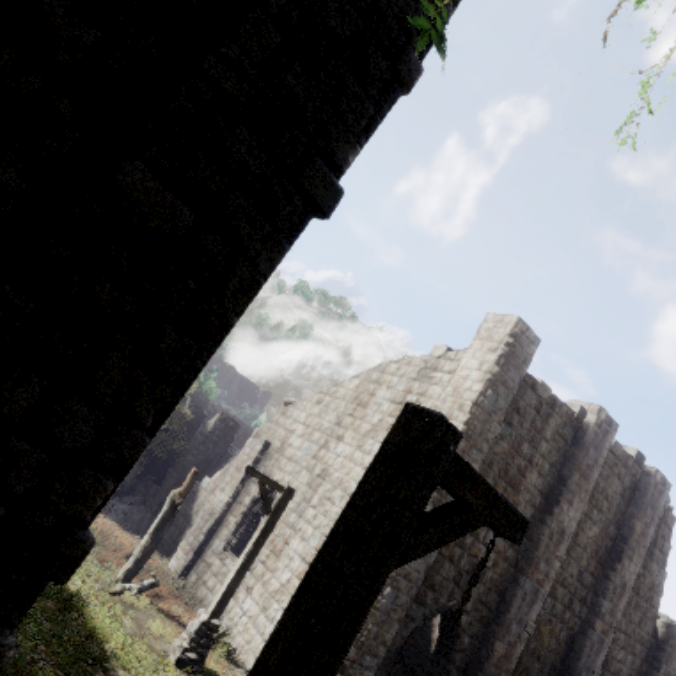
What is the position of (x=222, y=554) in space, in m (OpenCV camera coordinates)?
(-4.27, 8.00, 21.53)

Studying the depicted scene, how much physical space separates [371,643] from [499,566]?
4.99m

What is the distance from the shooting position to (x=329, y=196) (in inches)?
168

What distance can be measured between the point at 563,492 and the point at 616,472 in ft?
11.1

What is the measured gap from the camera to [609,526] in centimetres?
2045

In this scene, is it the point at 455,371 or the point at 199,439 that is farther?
the point at 199,439

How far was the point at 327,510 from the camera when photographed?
61.2ft

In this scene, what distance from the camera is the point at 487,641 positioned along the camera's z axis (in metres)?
17.5

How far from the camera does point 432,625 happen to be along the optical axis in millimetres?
24495

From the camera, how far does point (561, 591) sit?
19.3 meters

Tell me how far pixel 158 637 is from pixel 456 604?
820 centimetres

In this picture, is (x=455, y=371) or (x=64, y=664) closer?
(x=64, y=664)

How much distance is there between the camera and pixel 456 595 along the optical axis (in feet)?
55.5

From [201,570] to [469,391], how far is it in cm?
1252

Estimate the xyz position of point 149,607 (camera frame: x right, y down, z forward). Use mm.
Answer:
(-5298, 7576, 16453)

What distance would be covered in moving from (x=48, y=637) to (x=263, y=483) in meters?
5.52

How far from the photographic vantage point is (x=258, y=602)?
726 inches

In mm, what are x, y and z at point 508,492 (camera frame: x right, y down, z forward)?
(5217, 4712, 17703)

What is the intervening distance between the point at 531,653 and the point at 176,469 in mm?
16937

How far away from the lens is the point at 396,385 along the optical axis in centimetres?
1977

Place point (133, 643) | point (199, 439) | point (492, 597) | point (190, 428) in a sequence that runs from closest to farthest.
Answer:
1. point (133, 643)
2. point (492, 597)
3. point (199, 439)
4. point (190, 428)

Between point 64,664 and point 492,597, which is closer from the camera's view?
point 64,664

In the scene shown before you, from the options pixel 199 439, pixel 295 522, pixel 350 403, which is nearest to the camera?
pixel 295 522
